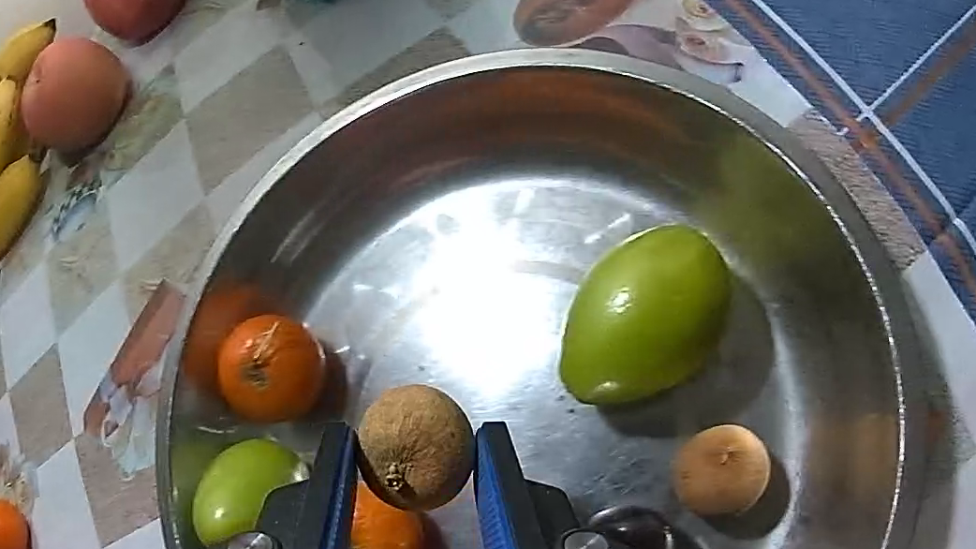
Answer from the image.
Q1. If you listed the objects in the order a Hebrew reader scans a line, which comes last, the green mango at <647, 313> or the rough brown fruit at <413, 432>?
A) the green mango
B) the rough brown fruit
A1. B) the rough brown fruit

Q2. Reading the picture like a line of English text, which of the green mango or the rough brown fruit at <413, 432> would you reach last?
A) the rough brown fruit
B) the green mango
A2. B) the green mango

